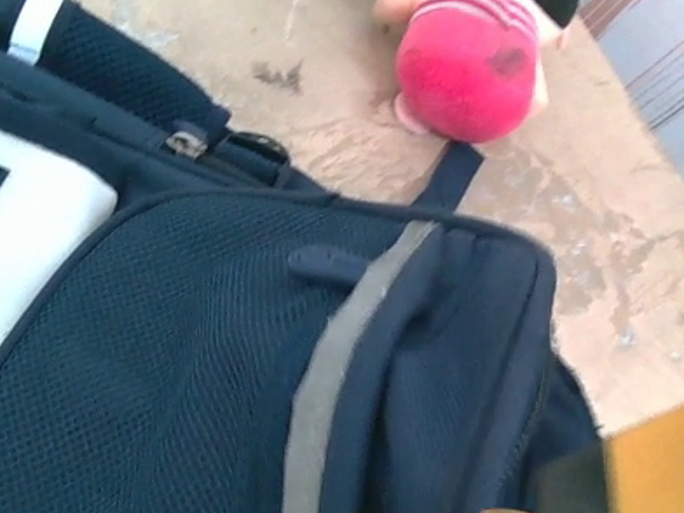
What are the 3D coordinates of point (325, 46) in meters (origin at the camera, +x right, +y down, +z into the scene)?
(-0.009, -0.126, 0.420)

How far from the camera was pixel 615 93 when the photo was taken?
55.1cm

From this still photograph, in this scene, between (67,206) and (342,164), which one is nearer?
(67,206)

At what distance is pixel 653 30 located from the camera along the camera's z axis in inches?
23.40

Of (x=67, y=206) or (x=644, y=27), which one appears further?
(x=644, y=27)

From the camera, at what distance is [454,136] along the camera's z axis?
421 mm

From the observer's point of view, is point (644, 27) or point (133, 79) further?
point (644, 27)

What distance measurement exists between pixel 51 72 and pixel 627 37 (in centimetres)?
52.6

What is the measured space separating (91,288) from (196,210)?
0.04 meters

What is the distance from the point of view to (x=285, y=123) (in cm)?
38.2

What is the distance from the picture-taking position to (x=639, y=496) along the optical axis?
0.14m

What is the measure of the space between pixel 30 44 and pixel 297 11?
194mm

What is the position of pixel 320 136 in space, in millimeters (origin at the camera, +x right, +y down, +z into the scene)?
(-11, -66, 389)

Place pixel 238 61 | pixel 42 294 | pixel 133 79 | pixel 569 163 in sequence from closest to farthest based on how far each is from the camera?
pixel 42 294
pixel 133 79
pixel 238 61
pixel 569 163

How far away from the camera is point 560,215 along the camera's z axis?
0.46m

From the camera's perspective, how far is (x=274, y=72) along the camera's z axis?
394 millimetres

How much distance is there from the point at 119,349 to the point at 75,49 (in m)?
0.13

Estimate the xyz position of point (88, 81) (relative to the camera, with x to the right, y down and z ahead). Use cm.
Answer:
(-9.6, -6.7, 27.5)

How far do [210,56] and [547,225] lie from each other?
23.3cm

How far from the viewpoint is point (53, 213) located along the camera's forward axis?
0.22 m

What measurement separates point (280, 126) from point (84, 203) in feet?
0.55

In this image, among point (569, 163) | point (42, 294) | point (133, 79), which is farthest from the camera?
point (569, 163)

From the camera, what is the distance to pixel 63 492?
0.568ft
